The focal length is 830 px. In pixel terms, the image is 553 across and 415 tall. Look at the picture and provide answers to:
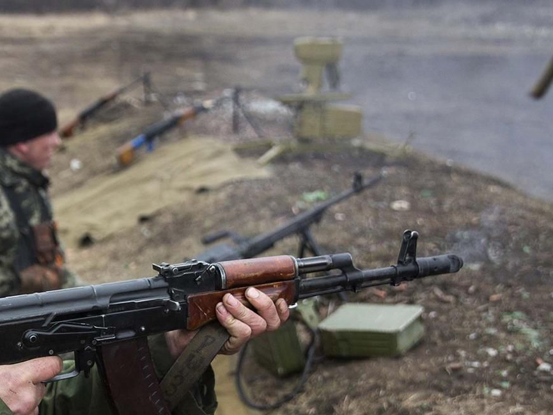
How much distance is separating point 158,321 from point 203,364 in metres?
0.18

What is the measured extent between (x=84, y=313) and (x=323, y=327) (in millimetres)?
3026

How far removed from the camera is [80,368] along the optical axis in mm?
2145

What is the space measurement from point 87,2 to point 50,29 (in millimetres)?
5028

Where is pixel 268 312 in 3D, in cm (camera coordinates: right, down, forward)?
(-3, 31, 248)

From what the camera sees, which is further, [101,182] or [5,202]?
[101,182]

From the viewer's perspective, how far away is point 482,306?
5.62 m

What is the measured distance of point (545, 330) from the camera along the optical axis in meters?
5.27

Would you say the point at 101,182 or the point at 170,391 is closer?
the point at 170,391

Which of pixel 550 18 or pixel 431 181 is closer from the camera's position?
pixel 431 181

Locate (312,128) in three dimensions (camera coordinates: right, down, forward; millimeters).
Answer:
(398, -937, 10367)

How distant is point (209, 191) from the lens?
909cm

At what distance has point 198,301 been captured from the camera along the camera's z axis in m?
2.36

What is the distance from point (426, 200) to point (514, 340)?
10.1ft

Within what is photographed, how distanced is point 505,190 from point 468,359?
4.59m

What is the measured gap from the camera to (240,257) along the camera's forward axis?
4520mm

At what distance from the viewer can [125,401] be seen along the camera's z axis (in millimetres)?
2204

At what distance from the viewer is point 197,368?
2309 mm

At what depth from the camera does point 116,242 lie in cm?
871

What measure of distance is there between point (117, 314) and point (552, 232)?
18.0 ft

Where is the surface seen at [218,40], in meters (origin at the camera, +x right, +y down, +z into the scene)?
(-1.77, -4.82, 24.58)

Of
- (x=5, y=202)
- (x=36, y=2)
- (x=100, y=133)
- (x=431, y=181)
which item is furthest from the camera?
(x=36, y=2)

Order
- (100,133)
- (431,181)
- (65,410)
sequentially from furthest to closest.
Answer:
(100,133) > (431,181) > (65,410)
